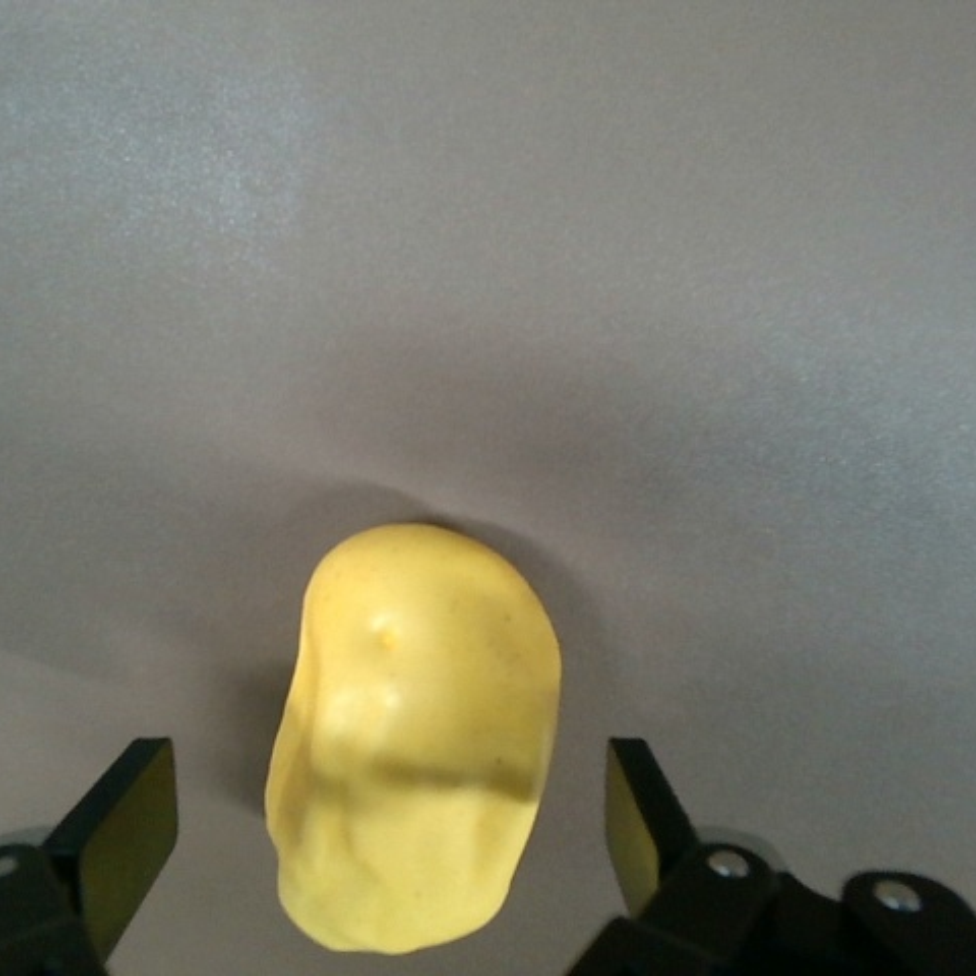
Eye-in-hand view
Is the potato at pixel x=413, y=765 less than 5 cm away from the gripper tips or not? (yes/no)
yes
